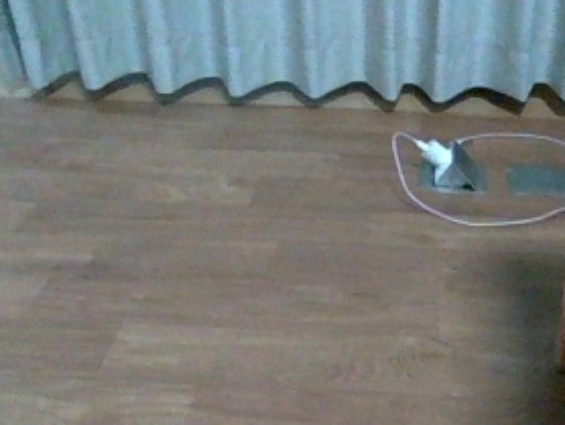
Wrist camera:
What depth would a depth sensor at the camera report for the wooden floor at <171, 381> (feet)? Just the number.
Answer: 3.3
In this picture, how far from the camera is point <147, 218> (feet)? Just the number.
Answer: 4.5
